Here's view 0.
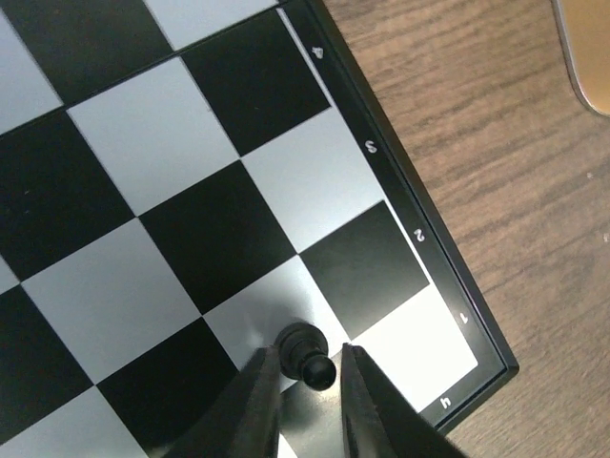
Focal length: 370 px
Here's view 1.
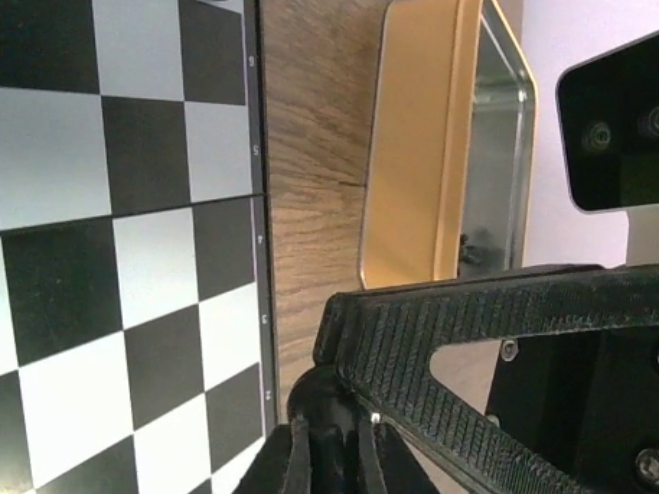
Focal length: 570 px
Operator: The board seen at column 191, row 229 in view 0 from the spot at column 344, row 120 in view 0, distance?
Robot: 5 cm
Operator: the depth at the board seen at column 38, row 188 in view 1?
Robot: 14 cm
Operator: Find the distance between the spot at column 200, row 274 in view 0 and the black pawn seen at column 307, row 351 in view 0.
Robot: 4 cm
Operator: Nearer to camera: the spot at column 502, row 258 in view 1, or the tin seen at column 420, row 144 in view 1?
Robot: the tin seen at column 420, row 144 in view 1
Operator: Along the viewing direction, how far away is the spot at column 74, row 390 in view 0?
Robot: 9 cm
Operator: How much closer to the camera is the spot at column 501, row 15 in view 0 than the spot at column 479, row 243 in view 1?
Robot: 33 cm
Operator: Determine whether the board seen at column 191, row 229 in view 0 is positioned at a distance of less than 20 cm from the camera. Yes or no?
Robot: yes
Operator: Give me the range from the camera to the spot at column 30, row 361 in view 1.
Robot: 14 cm
